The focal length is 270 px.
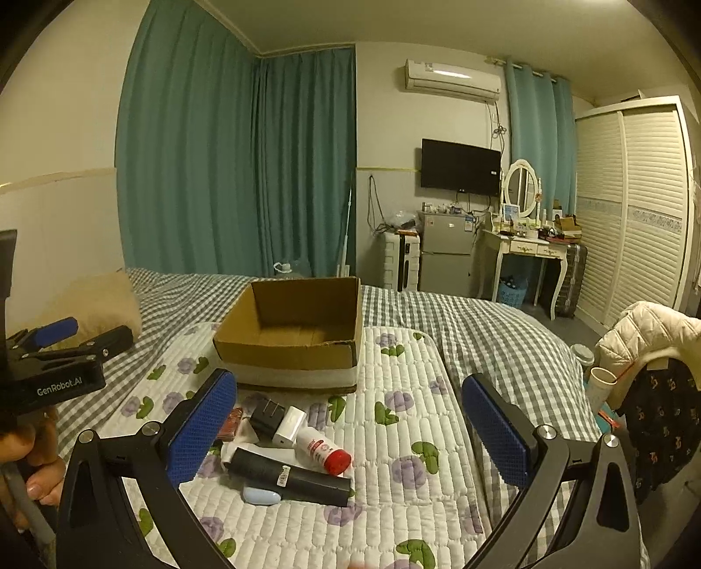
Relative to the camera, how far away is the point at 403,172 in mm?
2139

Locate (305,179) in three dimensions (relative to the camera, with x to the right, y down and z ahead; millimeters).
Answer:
(-409, -1037, 2278)

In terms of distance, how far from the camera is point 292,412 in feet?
1.130

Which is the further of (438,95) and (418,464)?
(438,95)

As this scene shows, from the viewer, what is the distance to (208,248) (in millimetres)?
1612

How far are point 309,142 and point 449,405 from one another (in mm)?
2426

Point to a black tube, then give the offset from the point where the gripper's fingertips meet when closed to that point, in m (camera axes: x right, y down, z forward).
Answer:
(289, 475), offset (-0.071, 0.174, 0.127)

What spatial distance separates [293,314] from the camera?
553mm

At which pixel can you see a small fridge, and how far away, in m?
[445, 254], 1.971 m

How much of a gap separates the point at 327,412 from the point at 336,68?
272.9 centimetres

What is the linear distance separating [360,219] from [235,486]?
228.1 cm

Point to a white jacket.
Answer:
(644, 332)

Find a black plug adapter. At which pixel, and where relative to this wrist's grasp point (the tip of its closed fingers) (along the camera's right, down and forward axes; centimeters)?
[267,416], offset (-11.2, 12.9, 19.8)

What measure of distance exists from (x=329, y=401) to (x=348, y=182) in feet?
7.243

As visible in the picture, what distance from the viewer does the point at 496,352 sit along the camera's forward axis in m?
0.414

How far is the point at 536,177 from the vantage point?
1868mm

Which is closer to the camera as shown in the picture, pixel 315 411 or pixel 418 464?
pixel 418 464

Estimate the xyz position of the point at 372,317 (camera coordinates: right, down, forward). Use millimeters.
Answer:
(50, 53, 608)

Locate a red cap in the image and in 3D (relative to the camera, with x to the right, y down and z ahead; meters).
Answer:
[338,462], at (-0.014, 0.207, 0.285)

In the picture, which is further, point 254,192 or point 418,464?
point 254,192

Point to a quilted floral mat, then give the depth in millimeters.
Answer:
(394,460), 291 millimeters

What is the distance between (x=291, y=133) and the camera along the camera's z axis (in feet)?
7.013

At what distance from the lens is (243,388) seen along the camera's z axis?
16.63 inches
